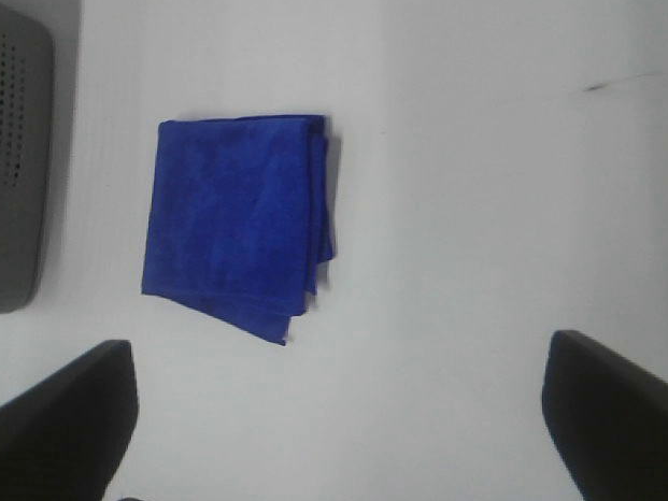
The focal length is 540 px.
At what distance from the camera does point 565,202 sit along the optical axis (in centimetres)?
34.0

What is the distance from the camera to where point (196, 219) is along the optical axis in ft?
1.51

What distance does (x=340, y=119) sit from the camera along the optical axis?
0.42 meters

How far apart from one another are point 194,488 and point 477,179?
34.8 centimetres

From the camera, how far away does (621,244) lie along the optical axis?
32.4cm

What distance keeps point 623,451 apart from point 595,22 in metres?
0.32

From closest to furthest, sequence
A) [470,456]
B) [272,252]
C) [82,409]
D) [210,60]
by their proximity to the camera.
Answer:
[82,409] → [470,456] → [272,252] → [210,60]

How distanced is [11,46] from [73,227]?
18.1 cm

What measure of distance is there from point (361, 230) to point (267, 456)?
0.20 m

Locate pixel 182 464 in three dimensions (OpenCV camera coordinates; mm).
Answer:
(-132, 186, 477)

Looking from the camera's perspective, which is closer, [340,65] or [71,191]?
[340,65]

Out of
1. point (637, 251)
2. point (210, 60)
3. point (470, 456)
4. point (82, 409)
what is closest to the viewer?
point (82, 409)

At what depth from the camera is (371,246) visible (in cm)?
40.0

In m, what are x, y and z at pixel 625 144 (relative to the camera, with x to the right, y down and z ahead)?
(0.176, -0.064, 0.326)

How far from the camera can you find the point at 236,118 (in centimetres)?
45.7

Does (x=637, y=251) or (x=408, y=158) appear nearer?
(x=637, y=251)

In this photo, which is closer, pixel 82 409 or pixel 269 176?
pixel 82 409

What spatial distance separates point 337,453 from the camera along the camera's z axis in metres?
0.41

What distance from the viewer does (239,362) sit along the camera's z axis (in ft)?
1.49

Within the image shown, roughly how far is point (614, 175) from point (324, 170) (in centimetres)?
19.8

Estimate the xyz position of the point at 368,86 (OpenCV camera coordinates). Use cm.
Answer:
(2.6, -12.6, 40.9)

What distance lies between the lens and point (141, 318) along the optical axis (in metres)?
0.51

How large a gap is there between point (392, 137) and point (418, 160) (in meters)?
0.03
